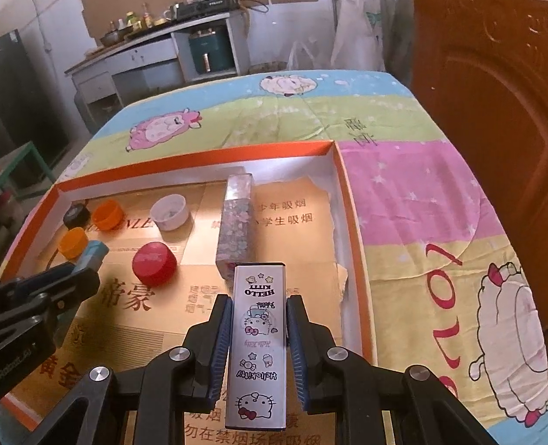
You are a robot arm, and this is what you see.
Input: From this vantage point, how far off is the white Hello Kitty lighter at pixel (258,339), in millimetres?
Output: 106 mm.
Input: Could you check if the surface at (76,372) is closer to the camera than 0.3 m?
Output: Yes.
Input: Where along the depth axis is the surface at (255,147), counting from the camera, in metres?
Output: 0.203 m.
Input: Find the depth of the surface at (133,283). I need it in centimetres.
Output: 16.6 cm.
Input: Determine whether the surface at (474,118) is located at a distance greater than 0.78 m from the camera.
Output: No.
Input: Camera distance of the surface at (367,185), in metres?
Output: 0.208 m.
